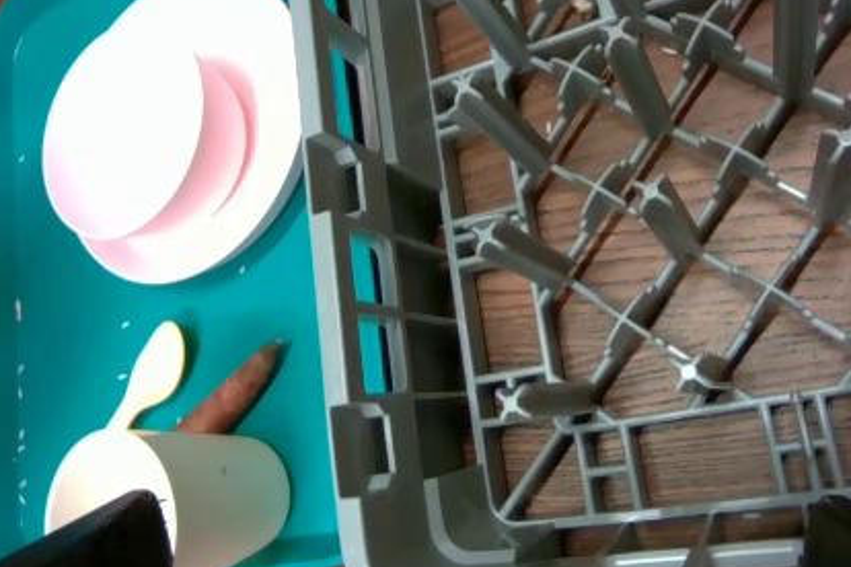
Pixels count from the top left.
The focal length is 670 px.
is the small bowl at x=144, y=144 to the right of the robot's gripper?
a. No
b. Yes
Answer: a. No
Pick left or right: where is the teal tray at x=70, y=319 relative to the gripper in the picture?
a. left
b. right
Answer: a. left
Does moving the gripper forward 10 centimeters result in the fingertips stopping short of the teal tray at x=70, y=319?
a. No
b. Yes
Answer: b. Yes
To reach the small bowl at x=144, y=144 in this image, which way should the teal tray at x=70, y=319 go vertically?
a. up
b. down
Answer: a. up
